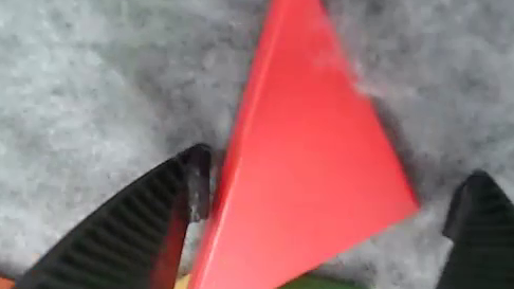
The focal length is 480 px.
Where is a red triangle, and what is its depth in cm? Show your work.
Pixel: (313, 183)
Endpoints: (229, 143), (412, 195)
Span in pixels = sqrt((412 - 229)^2 + (195 - 143)^2) = 190 px
True span ≈ 4.5 cm
Depth = focal length * true span / span in pixels = 480 * 4.5 / 190 = 11.4 cm
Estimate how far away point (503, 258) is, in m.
0.087
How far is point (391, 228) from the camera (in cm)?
12.5
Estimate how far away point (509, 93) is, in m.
0.103
